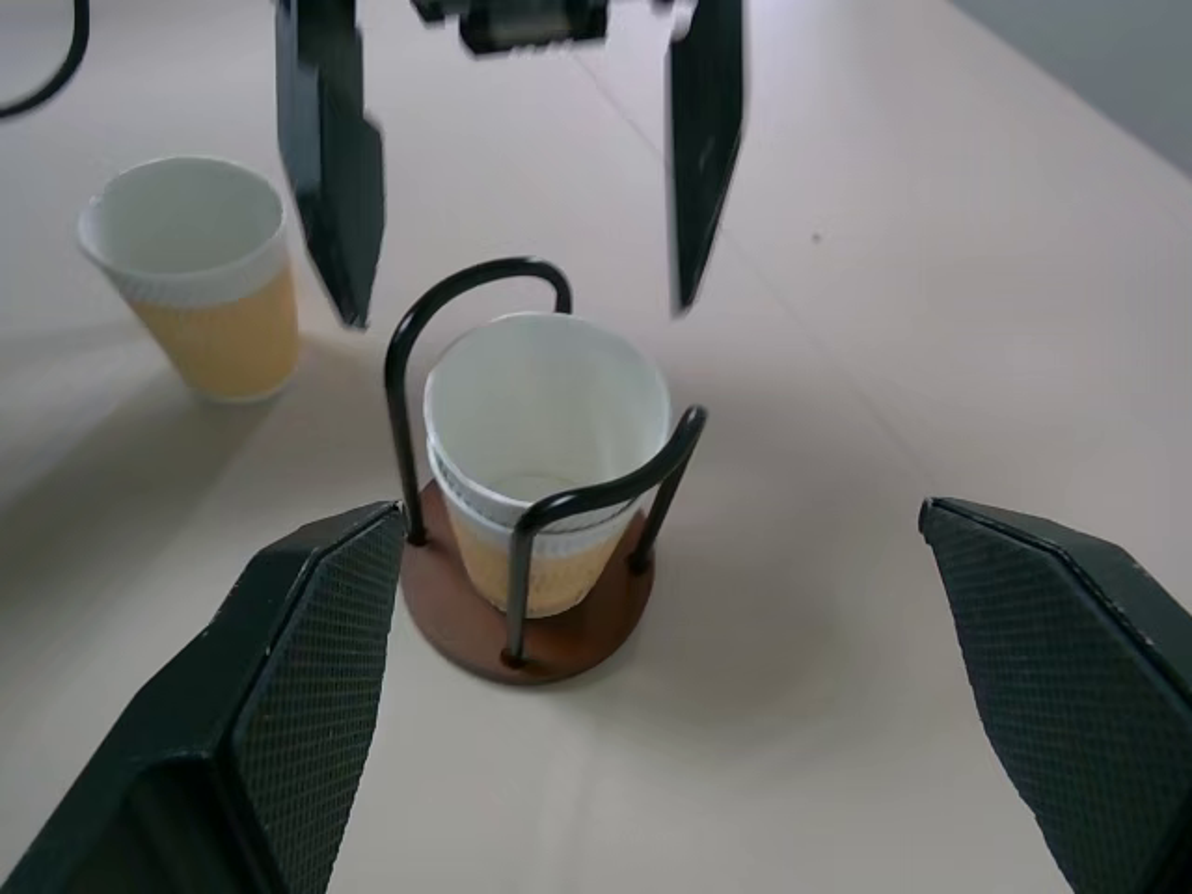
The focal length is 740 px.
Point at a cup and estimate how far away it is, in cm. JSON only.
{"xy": [183, 233], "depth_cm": 30.2}
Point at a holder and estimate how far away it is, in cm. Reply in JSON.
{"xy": [514, 650], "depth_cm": 25.6}
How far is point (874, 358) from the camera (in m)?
0.399
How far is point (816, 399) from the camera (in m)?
0.377
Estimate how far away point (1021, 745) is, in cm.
8.0
